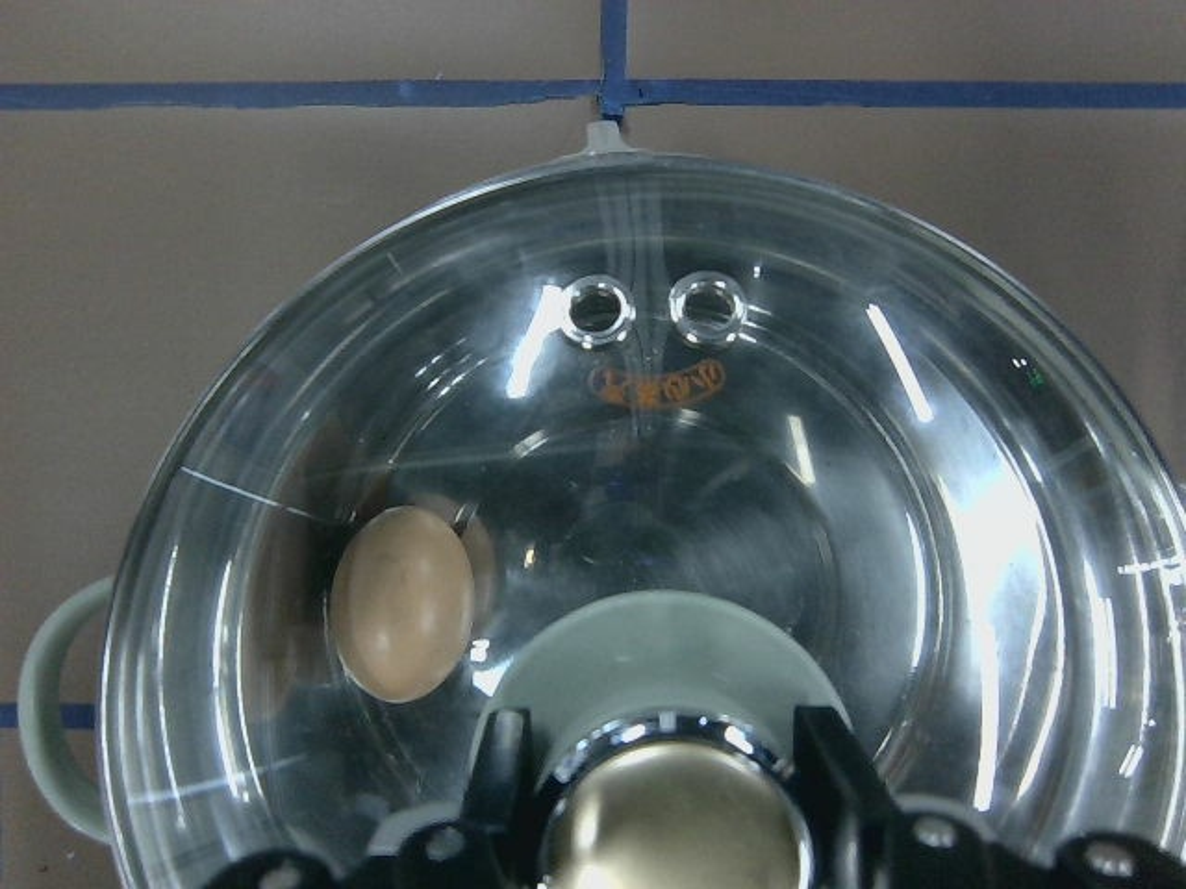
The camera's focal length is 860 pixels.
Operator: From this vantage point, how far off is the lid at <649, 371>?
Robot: 26.2 cm
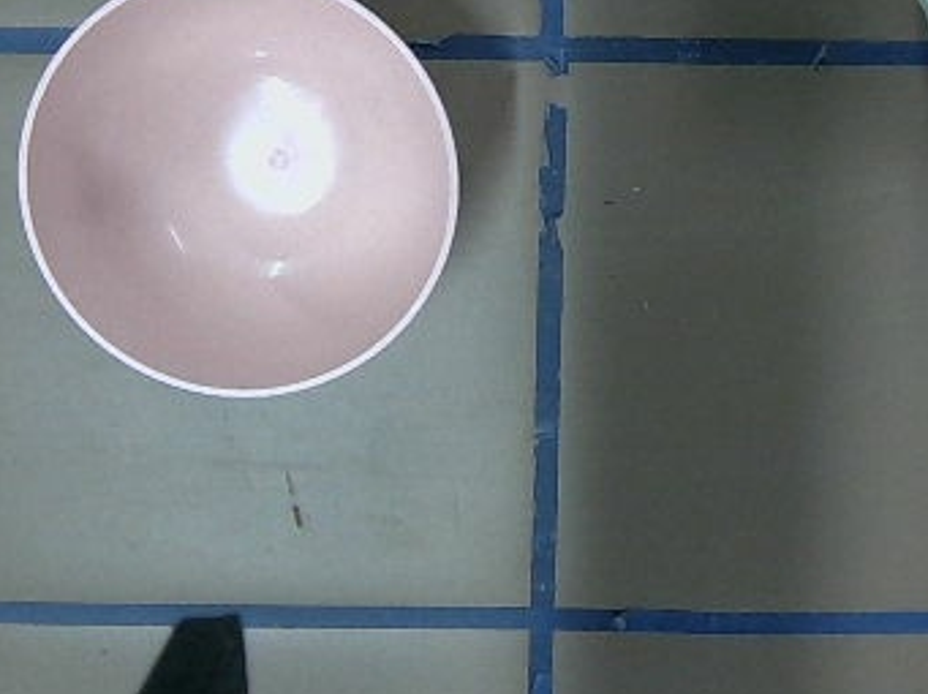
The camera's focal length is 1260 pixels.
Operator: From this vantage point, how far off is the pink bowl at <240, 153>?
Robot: 48.8 cm
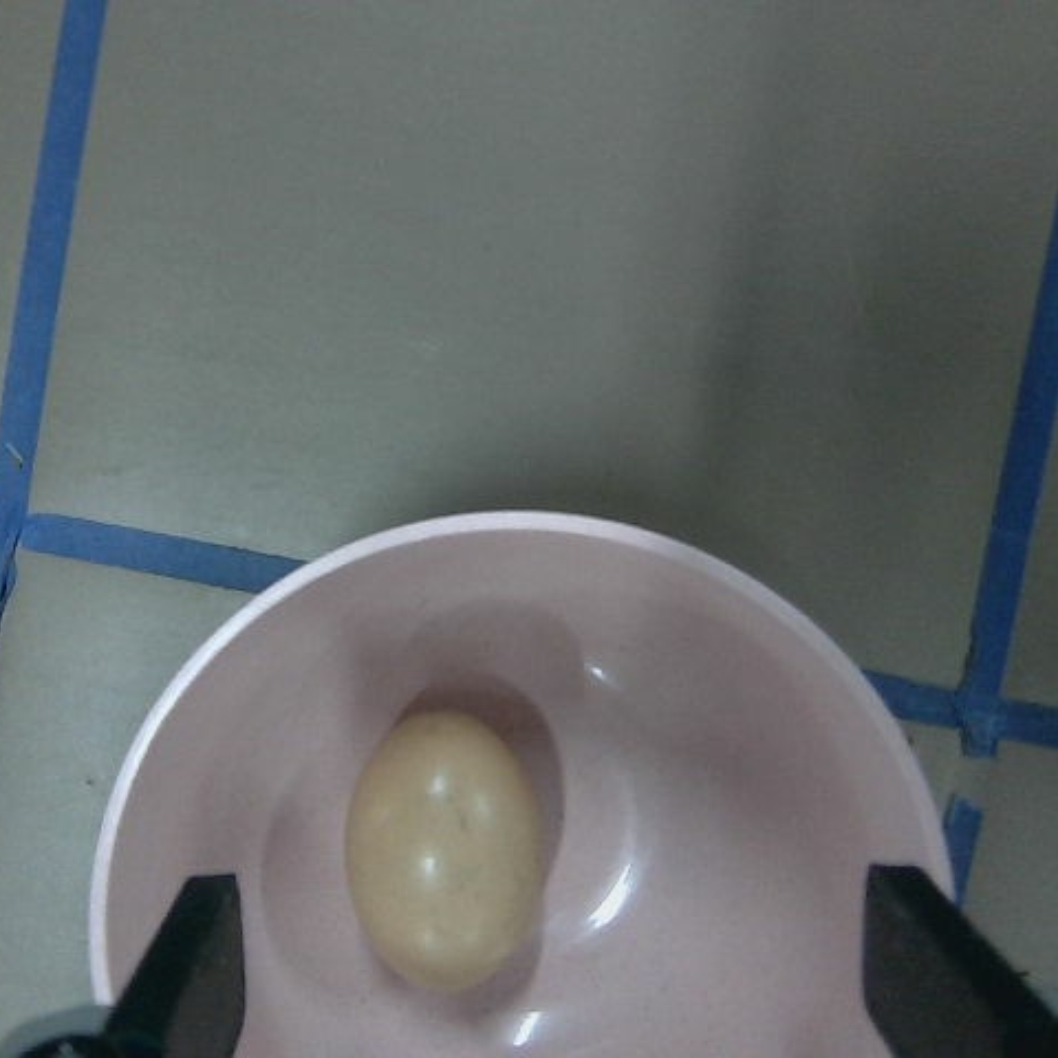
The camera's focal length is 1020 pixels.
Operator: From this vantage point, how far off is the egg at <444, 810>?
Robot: 20.7 cm
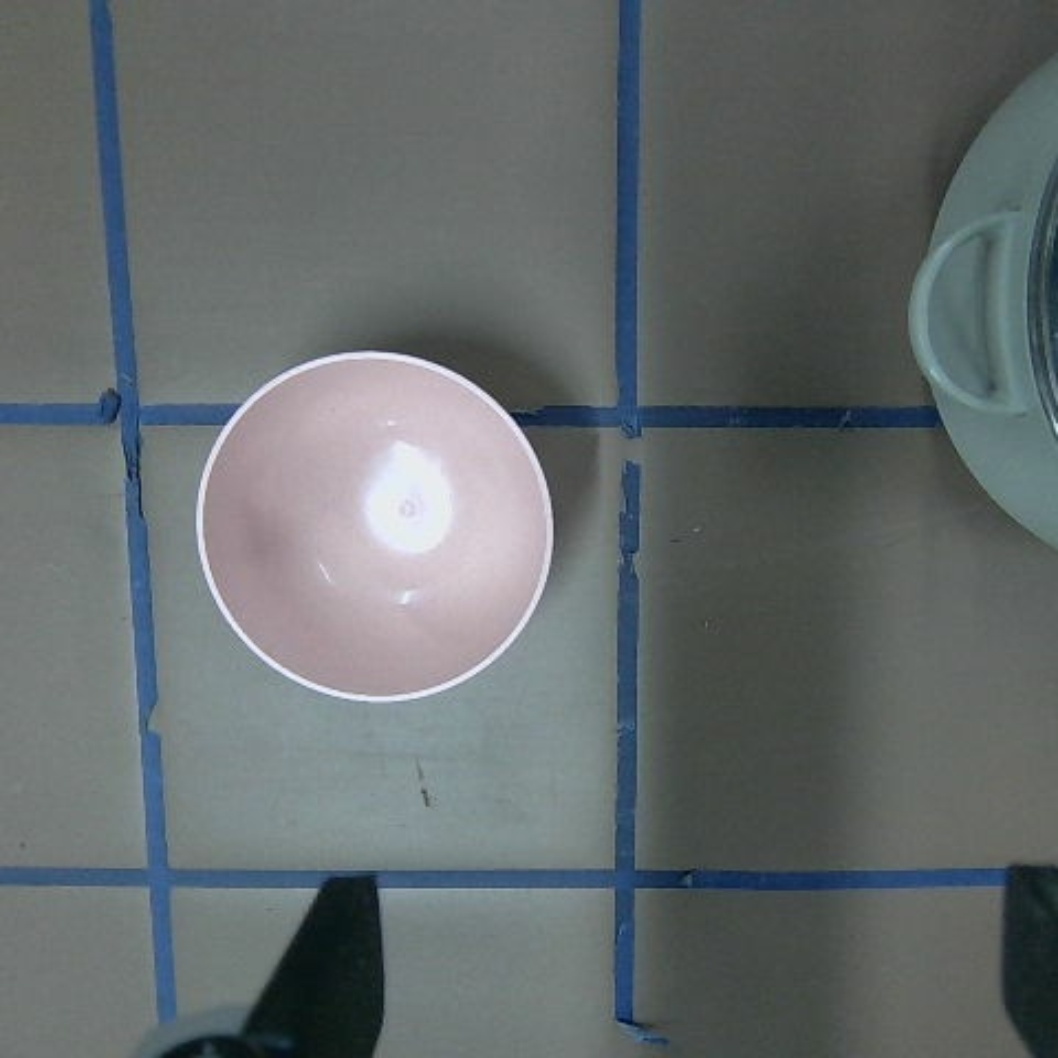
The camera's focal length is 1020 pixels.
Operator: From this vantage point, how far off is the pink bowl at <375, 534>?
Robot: 49.0 cm
